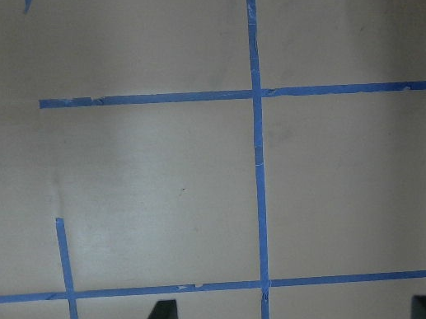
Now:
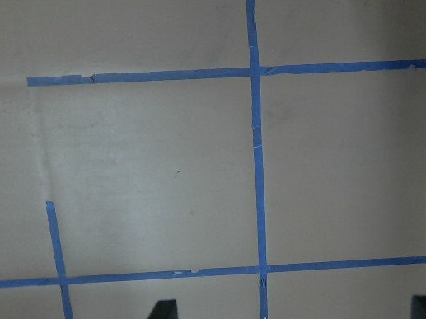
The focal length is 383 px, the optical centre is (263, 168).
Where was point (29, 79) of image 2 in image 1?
[41, 101]
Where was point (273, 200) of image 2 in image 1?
[275, 216]
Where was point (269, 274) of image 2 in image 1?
[270, 288]
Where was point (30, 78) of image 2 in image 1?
[42, 101]
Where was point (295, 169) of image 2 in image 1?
[295, 186]
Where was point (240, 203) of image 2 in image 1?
[242, 219]
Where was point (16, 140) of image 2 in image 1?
[27, 159]
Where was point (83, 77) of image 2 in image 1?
[93, 99]
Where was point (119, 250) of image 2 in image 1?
[126, 265]
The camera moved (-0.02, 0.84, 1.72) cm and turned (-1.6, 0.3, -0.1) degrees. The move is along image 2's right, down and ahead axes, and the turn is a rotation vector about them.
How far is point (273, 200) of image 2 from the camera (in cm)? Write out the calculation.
Same point in image 1: (275, 216)
Lens distortion: small
Without the rotation = (275, 216) rotated by (1.6, -0.3, 0.1) degrees = (273, 205)
Disparity in y = 205 - 200 = 5 px, too small to triangulate
Depth ~ 45.8 cm
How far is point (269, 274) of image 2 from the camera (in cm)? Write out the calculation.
Same point in image 1: (270, 288)
Lens distortion: small
Without the rotation = (270, 288) rotated by (1.6, -0.3, 0.1) degrees = (268, 276)
Disparity in y = 276 - 274 = 2 px, too small to triangulate
Depth ~ 47.8 cm
